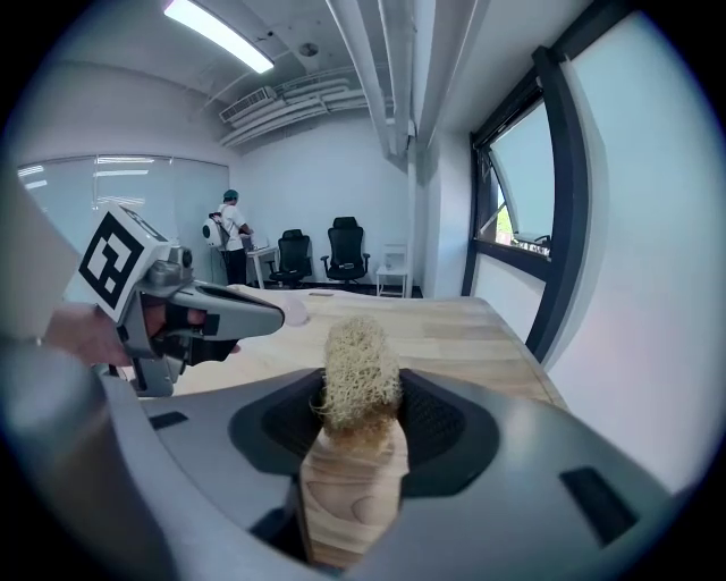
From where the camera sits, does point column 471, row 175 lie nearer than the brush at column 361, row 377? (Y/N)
N

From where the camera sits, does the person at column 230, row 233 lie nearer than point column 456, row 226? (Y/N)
N

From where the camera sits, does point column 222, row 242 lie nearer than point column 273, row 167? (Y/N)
Y

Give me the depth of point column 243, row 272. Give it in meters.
2.44

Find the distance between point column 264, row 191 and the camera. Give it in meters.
2.56

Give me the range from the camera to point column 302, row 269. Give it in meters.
2.56

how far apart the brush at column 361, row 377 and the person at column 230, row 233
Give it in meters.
2.86

